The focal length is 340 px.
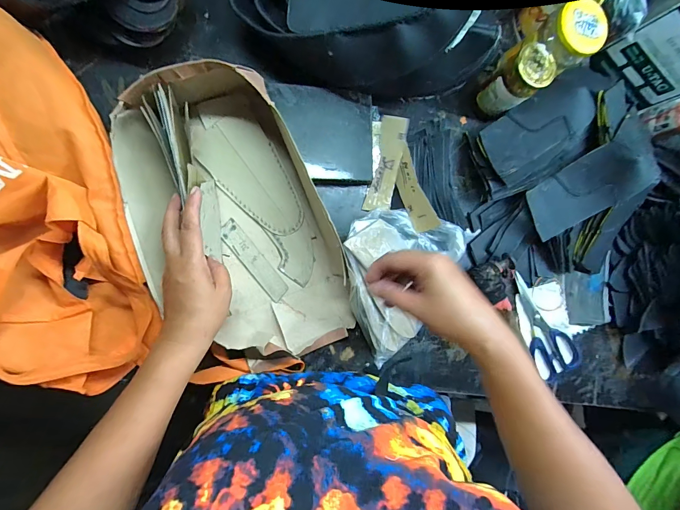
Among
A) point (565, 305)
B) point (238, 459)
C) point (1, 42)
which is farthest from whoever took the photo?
point (565, 305)

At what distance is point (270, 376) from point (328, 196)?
0.844 ft

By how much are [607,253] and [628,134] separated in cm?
19.7

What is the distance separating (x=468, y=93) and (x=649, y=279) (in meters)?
0.441

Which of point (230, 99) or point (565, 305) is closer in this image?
point (230, 99)

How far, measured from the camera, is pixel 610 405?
58.7cm

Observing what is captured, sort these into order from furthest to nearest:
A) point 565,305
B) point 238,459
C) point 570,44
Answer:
point 565,305, point 570,44, point 238,459

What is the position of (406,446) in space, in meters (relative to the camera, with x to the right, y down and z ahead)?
(0.052, 0.149, 0.263)

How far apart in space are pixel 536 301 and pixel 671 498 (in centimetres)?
56.8

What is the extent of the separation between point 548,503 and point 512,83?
49.1 centimetres

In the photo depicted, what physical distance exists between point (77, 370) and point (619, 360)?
821 mm

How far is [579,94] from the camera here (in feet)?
1.591

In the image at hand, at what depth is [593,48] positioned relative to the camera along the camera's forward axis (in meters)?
0.443

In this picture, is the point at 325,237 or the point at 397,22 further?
the point at 325,237

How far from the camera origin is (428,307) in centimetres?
31.7

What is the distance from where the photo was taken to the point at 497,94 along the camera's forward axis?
0.490 m

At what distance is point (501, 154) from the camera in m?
0.501

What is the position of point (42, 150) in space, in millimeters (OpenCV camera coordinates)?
(-301, -105, 341)

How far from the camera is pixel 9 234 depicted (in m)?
0.352

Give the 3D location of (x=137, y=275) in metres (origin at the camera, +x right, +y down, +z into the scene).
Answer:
(-0.229, 0.023, 0.382)

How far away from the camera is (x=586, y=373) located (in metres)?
0.587

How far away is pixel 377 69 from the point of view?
421 millimetres

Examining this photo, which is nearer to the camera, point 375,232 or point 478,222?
point 375,232
